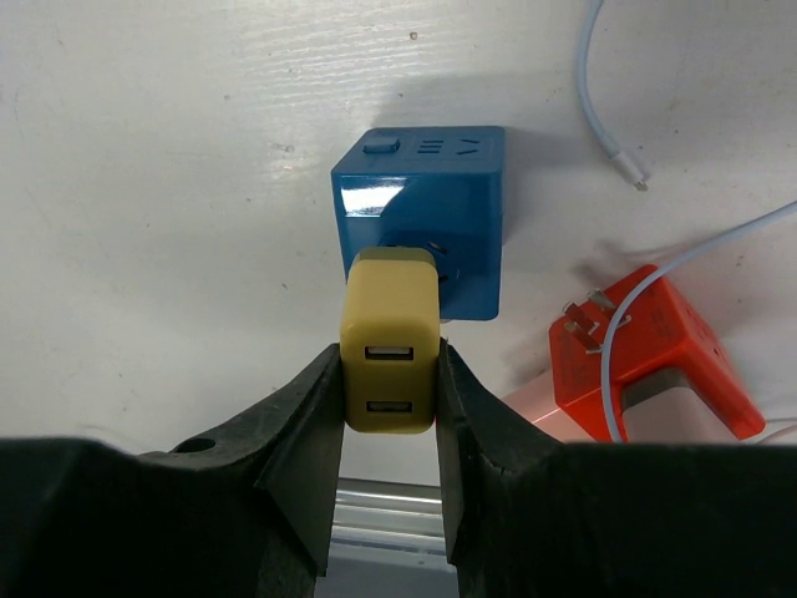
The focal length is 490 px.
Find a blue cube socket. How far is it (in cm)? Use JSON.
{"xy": [425, 186], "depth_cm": 16.0}
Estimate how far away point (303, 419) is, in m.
0.088
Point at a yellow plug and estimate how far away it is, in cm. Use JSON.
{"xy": [391, 308], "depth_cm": 12.9}
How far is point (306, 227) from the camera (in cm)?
24.6
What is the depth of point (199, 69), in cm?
21.2
